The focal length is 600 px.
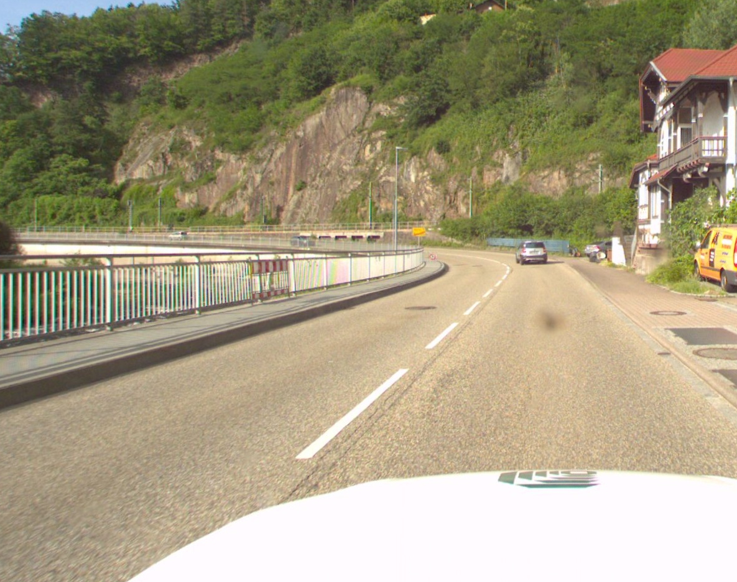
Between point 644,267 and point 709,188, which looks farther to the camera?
point 644,267

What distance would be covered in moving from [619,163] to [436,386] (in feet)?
231

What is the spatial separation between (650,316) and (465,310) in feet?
15.2

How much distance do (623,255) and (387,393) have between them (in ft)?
93.3

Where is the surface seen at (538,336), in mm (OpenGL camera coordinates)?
(2890, -791, -9968)

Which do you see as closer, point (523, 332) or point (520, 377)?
point (520, 377)

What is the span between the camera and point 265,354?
9.72 metres

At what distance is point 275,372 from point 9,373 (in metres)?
2.68

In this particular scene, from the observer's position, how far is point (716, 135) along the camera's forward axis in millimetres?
21578

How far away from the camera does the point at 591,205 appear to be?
56588mm

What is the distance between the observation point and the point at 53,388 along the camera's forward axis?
7.72m

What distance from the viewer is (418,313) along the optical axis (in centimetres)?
1466

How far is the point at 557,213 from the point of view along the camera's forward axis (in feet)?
197

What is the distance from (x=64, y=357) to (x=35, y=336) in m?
0.93

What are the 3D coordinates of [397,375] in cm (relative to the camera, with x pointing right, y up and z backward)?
(43, -101, -765)

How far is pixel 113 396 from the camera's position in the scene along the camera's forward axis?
7.57 metres

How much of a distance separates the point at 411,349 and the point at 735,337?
16.9 ft

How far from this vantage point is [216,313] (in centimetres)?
1376

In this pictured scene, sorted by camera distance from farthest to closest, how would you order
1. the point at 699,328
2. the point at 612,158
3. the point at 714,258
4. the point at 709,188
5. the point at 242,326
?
1. the point at 612,158
2. the point at 709,188
3. the point at 714,258
4. the point at 242,326
5. the point at 699,328

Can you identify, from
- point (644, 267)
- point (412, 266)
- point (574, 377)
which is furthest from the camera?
point (412, 266)

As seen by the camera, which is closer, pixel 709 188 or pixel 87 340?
pixel 87 340

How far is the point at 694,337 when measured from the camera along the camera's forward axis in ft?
28.4

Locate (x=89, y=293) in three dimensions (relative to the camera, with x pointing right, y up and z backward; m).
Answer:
(-3.93, 0.01, -10.63)
